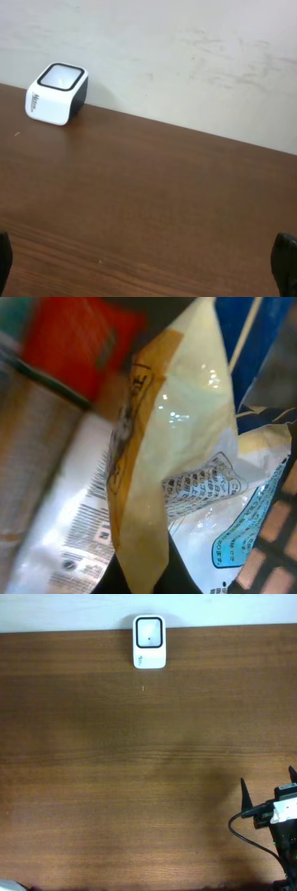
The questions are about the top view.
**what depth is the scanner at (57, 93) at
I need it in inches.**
I'd say 20.0 inches.

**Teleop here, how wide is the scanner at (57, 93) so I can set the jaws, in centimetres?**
Around 11.5 centimetres, I'd say.

